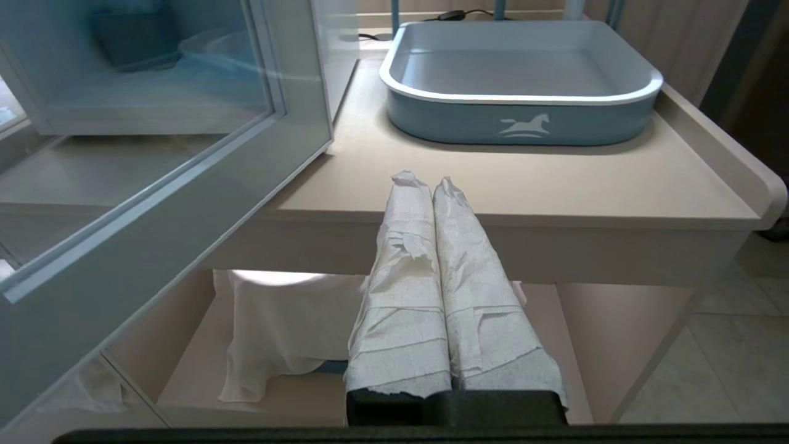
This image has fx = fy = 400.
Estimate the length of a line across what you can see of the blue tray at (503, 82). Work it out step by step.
Actual size ≈ 33.1 cm
Edges: (384, 82), (662, 82)
Size in the image = 662 − 384 = 278 px
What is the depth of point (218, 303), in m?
0.94
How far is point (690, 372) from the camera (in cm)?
123.2
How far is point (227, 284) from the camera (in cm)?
77.5
